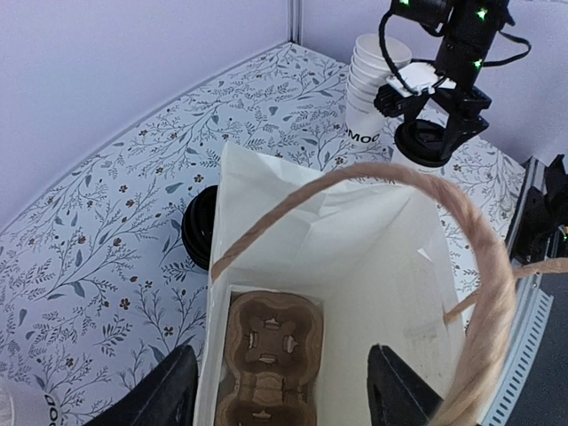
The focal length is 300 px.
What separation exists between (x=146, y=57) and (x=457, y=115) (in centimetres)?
57.3

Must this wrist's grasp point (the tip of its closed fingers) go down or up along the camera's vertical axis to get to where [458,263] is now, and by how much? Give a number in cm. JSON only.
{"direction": "down", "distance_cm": 3.1}

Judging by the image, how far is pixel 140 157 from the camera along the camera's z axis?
1.732 feet

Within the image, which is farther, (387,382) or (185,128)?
(185,128)

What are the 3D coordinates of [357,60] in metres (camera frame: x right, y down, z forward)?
(0.113, -0.220, 0.404)

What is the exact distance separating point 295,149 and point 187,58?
344 mm

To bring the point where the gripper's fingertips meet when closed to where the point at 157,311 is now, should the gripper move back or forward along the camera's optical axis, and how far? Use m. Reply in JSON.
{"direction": "forward", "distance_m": 0.276}

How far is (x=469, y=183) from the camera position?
48.9 cm

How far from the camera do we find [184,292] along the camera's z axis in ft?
1.267

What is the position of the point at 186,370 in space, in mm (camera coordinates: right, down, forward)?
(-30, 51, 84)

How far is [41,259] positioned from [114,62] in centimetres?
39.1

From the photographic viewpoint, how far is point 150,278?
1.299 feet

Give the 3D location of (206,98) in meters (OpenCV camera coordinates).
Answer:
(-0.166, -0.244, 0.624)

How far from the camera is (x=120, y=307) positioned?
36.9 centimetres

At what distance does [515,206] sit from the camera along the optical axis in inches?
18.14

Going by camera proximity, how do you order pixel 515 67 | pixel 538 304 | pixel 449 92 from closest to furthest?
pixel 449 92
pixel 538 304
pixel 515 67

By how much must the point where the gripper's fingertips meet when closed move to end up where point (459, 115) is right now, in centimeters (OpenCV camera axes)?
(20.0, -15.7, 19.7)

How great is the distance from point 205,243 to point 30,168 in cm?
44.7

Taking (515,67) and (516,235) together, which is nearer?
(516,235)

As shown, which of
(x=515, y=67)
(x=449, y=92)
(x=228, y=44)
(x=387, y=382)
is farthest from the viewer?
(x=228, y=44)

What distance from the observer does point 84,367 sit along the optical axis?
12.46 inches

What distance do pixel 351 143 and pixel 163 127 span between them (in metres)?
0.374

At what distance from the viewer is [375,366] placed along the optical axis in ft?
0.284

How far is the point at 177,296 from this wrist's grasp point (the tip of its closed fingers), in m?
0.328

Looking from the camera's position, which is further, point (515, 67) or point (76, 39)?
point (515, 67)

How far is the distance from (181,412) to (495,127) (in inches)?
30.67

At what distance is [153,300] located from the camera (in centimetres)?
37.8
